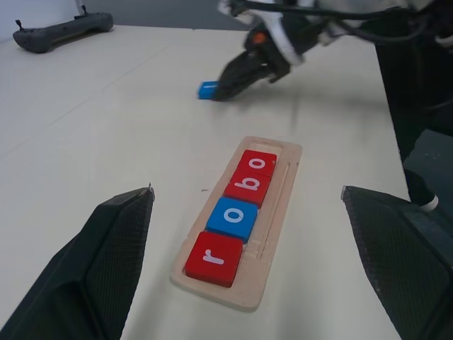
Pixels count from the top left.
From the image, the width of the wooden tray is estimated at 6 centimeters.
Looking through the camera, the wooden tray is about 16 centimeters away.
